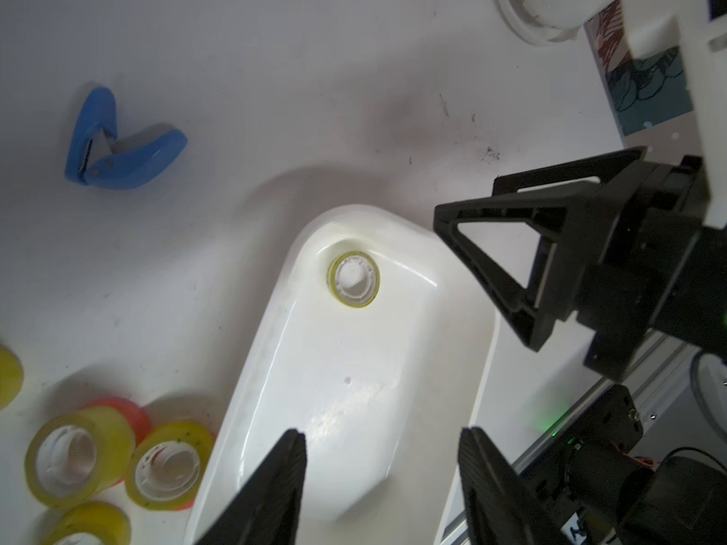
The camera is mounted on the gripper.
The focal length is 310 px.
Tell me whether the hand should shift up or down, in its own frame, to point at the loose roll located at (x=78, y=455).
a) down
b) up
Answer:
a
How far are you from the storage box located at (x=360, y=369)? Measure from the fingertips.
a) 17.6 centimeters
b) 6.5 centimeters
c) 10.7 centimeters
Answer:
a
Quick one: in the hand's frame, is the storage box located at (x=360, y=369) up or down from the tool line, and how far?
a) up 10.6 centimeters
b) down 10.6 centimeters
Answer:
b
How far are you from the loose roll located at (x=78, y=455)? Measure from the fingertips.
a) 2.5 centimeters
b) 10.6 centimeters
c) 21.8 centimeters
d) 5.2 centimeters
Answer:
c
